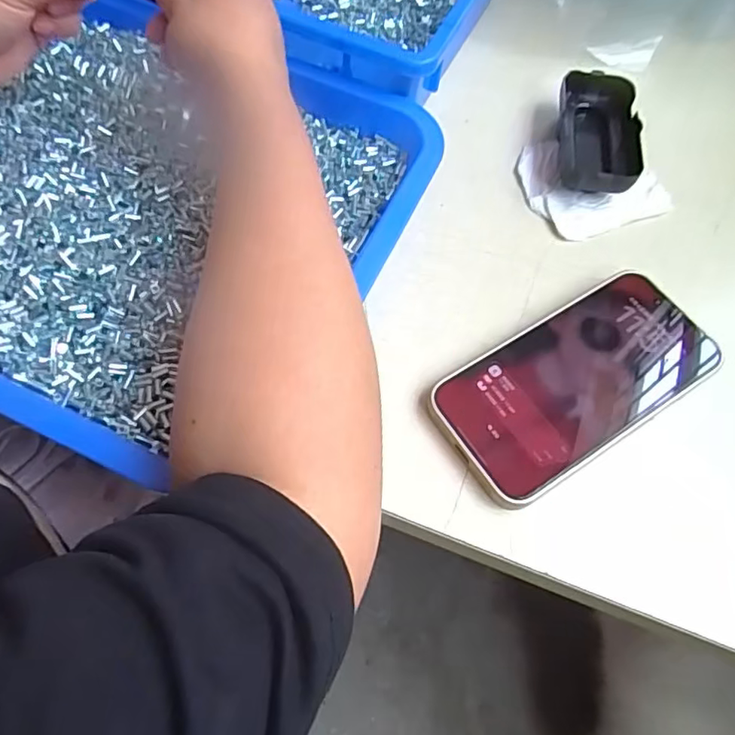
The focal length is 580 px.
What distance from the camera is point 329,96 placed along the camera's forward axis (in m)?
0.40

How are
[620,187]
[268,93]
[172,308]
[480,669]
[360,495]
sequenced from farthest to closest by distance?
[480,669] → [620,187] → [172,308] → [268,93] → [360,495]

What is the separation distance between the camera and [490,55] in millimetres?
481

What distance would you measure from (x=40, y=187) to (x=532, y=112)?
349mm

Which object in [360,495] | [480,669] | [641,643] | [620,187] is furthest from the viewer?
[480,669]

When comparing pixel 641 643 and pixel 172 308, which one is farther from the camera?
pixel 641 643

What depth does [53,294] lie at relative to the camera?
0.32 meters

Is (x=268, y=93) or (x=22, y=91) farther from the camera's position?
(x=22, y=91)

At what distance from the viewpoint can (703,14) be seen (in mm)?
486

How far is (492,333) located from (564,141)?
0.578 ft

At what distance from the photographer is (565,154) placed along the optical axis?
409mm

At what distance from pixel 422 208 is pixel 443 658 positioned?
80.6cm

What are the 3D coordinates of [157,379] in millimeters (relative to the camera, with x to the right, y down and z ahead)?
(-113, 7, 311)

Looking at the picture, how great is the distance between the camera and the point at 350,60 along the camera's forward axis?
1.288ft

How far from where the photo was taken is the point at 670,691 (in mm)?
688

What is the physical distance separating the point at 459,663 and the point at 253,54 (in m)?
0.93

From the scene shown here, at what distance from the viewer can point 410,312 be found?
348 mm

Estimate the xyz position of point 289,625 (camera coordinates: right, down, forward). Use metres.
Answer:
(-0.023, 0.075, 0.167)

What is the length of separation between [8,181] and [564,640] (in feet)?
3.05

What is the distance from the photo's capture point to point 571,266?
1.223 ft

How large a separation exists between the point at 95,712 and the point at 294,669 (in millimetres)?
56

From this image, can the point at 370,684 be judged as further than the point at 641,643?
Yes

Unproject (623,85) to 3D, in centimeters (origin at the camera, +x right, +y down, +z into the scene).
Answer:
(18.8, -20.7, 42.3)
